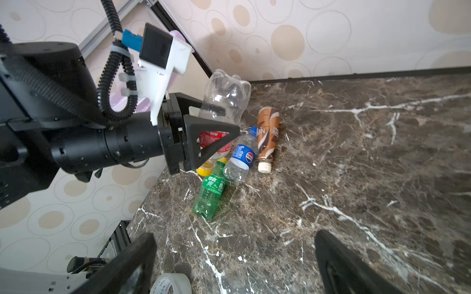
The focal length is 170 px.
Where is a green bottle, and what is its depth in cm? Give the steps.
Pixel: (205, 205)
Edges: (203, 182), (222, 191)
Size in the image = sqrt((222 - 203)^2 + (191 - 182)^2) = 21 px
Physical size ≈ 5.6 cm
Depth = focal length * physical size / size in the image = 170 * 5.6 / 21 = 45.3 cm
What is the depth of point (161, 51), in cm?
16.1
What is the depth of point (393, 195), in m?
0.27
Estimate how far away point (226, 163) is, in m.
0.44
